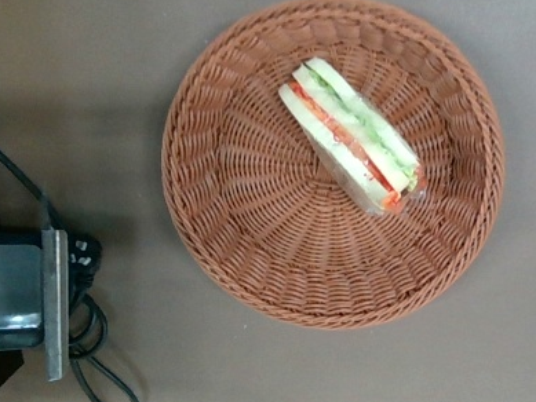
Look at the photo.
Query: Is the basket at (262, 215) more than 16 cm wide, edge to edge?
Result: yes
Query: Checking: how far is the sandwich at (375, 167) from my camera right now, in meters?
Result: The depth is 0.391 m.
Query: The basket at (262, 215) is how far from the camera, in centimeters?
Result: The camera is 51.2 cm from the basket at (262, 215).
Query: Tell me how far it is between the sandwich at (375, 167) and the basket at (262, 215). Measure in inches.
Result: It comes to 6.4 in.
